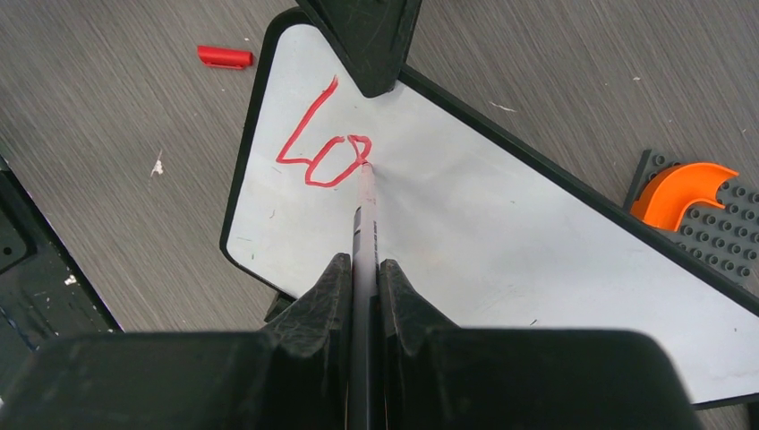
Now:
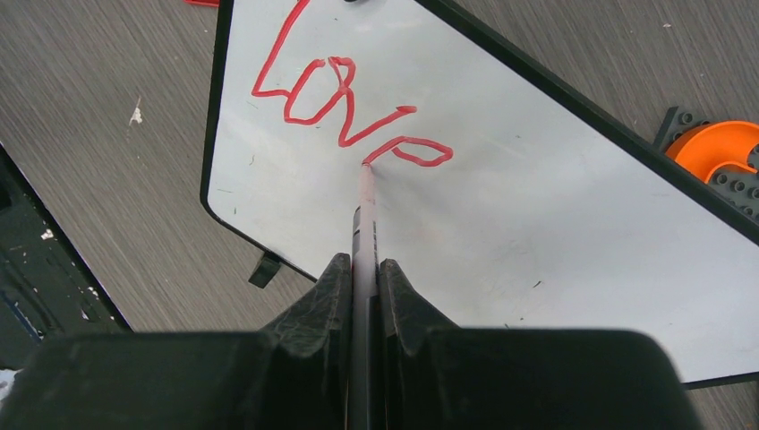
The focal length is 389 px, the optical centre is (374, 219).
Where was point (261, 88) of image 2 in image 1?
[285, 156]
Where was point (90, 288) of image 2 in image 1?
[110, 330]
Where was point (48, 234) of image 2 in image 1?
[72, 279]
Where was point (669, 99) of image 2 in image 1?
[643, 143]
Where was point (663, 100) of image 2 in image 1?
[638, 144]
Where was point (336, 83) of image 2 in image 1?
[353, 155]
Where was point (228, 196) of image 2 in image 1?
[247, 244]
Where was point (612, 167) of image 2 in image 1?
[591, 226]
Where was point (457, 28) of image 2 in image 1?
[458, 118]
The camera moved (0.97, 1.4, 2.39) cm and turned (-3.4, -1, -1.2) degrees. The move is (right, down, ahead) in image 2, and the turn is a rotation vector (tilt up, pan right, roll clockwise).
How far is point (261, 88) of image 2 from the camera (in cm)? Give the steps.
In image 1: (285, 156)
Lens distortion: small
With the camera's turn undone = (285, 156) rotated by (3.4, 1, 1.2) degrees = (293, 131)
Parallax in y = 131 - 88 = 43 px
Pixels from centre = 131 - 219 = -88 px
Depth = (focal length × move down - pixels from centre × move ahead) / parallax = (389 × 1.4 - (-88) × 2.39) / 43 = (544.6 - (-210.32)) / 43 = 754.92 / 43 = 17.6 cm
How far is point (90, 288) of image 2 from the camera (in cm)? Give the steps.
In image 1: (110, 330)
Lens distortion: small
With the camera's turn undone = (110, 330) rotated by (3.4, 1, 1.2) degrees = (122, 299)
Parallax in x = 122 - 90 = 32 px
Pixels from centre = 122 - 374 = -252 px
Depth = (focal length × move right - pixels from centre × move ahead) / parallax = (389 × 0.97 - (-252) × 2.39) / 32 = (377.33 - (-602.28)) / 32 = 979.61 / 32 = 30.6 cm
